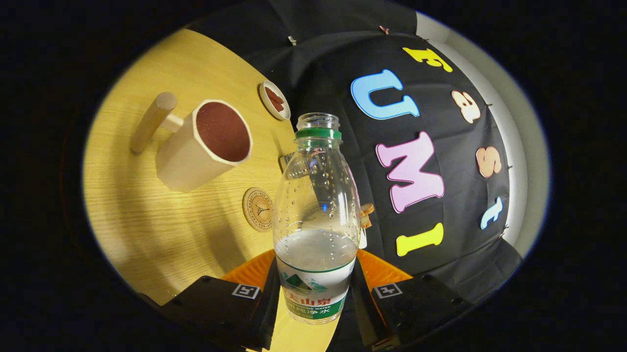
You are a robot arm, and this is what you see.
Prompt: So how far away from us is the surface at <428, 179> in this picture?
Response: 64.6 cm

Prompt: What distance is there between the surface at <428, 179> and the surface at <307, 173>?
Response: 77.1 cm

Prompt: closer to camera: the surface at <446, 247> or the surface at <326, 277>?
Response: the surface at <326, 277>

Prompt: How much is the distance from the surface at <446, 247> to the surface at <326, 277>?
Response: 102.6 cm

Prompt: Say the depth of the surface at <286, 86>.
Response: 73.0 cm

